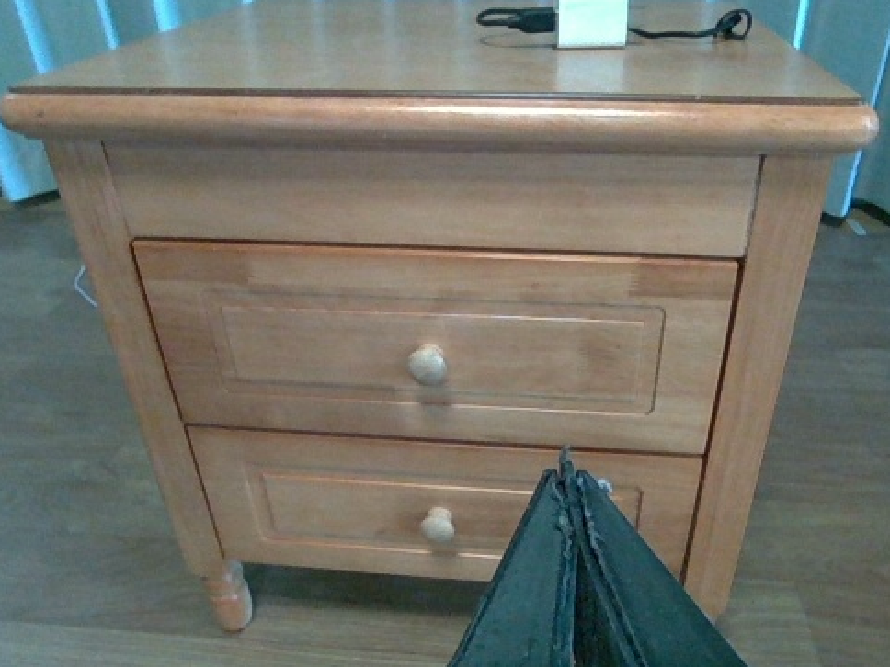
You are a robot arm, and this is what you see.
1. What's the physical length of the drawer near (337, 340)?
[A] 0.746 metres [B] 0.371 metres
[B] 0.371 metres
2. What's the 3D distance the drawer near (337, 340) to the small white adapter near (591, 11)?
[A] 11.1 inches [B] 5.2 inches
[A] 11.1 inches
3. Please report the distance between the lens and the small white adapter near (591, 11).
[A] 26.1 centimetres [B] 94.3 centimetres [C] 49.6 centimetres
[C] 49.6 centimetres
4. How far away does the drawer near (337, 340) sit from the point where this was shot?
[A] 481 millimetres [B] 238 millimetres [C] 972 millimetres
[A] 481 millimetres
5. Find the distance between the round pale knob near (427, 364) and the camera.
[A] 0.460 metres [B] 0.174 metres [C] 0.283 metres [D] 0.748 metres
[A] 0.460 metres
